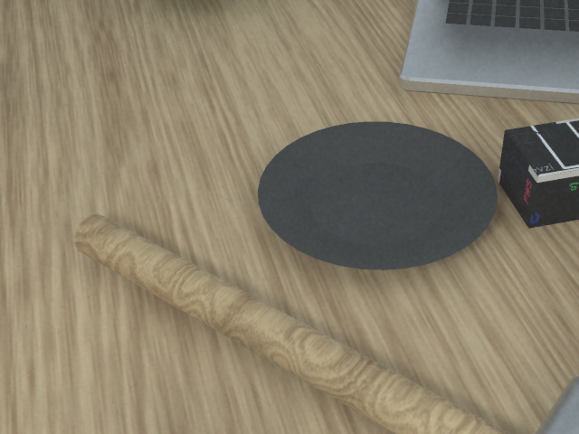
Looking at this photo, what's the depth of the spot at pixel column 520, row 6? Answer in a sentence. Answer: It's about 69.2 cm away.
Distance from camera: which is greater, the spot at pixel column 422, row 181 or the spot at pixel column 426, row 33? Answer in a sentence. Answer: It's the spot at pixel column 426, row 33.
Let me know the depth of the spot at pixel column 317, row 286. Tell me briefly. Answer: Approximately 47.6 cm.
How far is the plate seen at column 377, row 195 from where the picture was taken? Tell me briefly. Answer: Estimated at 52.8 cm.
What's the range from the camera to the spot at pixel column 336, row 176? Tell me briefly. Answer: Looks like 54.5 cm.
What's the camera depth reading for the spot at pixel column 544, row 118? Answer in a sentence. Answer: The depth is 59.1 cm.
